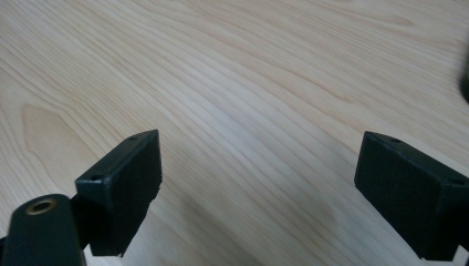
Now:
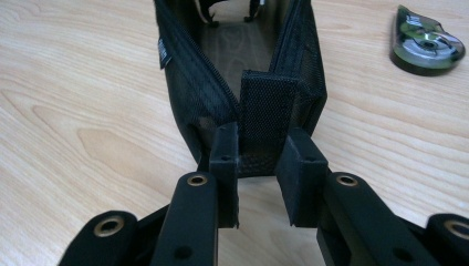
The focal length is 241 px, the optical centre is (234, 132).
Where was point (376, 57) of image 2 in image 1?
[439, 79]
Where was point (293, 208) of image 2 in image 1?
on the gripper
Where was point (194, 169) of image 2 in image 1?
hidden
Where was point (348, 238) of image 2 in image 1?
on the gripper
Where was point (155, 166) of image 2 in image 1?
hidden
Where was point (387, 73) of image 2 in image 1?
[448, 109]
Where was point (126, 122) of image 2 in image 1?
[83, 108]
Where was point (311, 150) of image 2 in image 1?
on the gripper
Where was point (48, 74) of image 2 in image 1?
[14, 19]
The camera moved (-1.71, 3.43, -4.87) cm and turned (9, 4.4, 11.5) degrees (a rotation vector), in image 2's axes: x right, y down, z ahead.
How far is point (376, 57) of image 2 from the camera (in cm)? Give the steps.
Match in image 1: (439, 79)
Lens distortion: small
Corrected for the turn = (439, 79) rotated by (-9, -4.4, -11.5) degrees = (394, 85)
Shift in y = 85 − 57 = 28 px
Pixels from centre = 85 − 132 = -47 px
Depth = (focal length × move down − pixels from centre × move ahead) / shift = (241 × 3.43 − (-47) × (-4.87)) / 28 = (826.63 − 228.89) / 28 = 597.74 / 28 = 21.3 cm
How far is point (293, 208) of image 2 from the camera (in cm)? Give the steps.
Match in image 1: it moves with the camera, so can't triangulate
Estimated depth ≈ 8.0 cm
